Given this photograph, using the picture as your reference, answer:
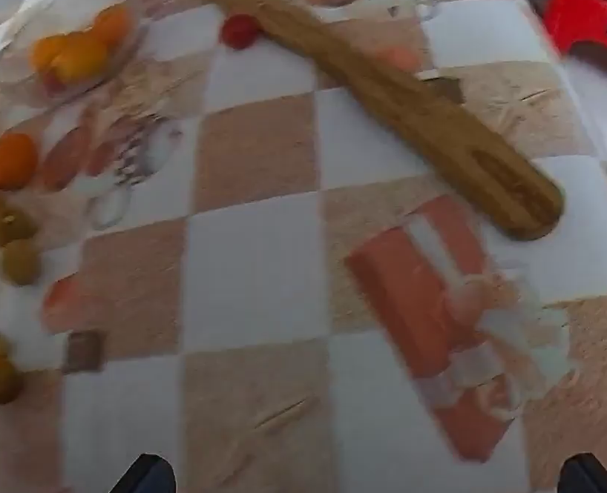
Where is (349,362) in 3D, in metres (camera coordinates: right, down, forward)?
(0.016, 0.041, 0.159)

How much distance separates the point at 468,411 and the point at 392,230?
0.076 meters

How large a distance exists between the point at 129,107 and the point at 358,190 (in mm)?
164

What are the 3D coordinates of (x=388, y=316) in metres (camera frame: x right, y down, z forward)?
(0.031, 0.025, 0.163)

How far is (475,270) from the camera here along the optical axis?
0.534ft

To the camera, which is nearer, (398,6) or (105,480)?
(105,480)

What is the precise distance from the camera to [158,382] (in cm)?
17.3

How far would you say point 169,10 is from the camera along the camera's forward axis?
0.320m

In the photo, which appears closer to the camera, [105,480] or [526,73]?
[105,480]

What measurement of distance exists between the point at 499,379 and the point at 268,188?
4.96 inches

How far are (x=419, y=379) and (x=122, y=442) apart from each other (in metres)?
0.121

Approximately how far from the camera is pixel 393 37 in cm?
23.7

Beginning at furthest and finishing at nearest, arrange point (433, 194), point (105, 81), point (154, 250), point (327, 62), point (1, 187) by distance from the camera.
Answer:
point (105, 81) → point (1, 187) → point (327, 62) → point (154, 250) → point (433, 194)

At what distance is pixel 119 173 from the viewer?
23.6 centimetres

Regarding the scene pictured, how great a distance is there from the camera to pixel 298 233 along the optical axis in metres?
0.190

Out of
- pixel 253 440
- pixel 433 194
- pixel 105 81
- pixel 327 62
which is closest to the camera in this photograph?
pixel 253 440

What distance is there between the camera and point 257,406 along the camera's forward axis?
0.159 meters

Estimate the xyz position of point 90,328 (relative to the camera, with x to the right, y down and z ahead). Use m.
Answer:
(-0.099, 0.034, 0.193)

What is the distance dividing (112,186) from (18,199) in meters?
0.085

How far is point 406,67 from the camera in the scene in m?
0.222

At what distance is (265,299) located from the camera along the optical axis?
7.05 inches

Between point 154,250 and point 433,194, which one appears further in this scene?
point 154,250

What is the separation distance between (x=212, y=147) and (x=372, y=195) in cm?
8.9
